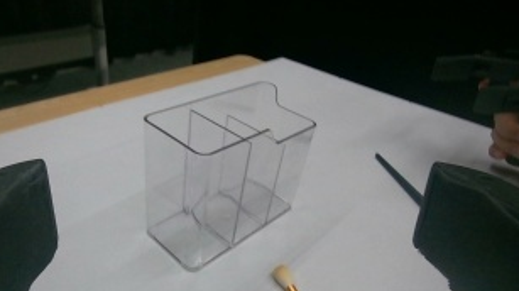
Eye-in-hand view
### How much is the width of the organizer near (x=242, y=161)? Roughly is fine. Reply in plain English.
Around 13 cm across.

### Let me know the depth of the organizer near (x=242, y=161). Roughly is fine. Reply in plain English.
It's 24 cm away.

